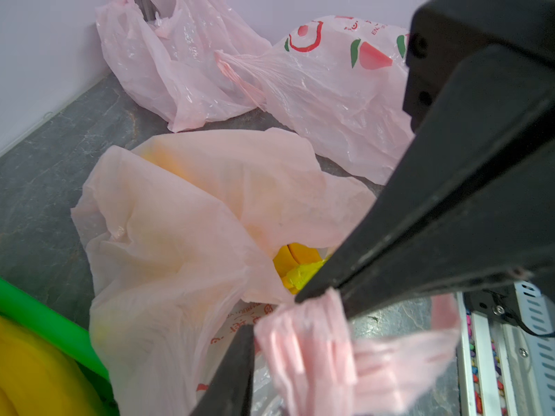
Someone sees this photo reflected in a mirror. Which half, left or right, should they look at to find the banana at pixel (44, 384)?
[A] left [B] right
[B] right
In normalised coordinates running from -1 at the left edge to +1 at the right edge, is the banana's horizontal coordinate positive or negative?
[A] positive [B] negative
[B] negative
